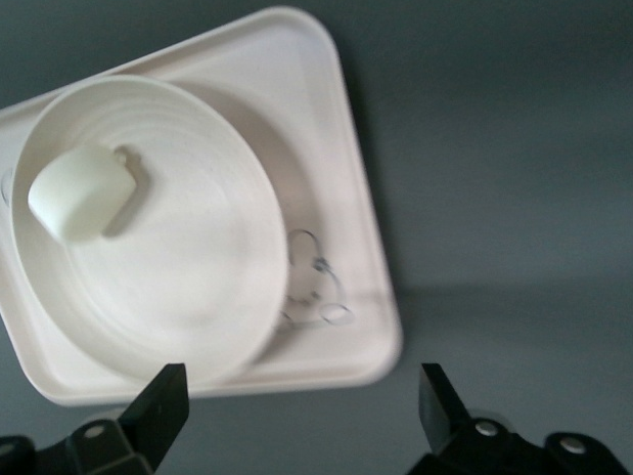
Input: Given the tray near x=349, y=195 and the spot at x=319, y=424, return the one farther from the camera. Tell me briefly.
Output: The farther one is the spot at x=319, y=424.
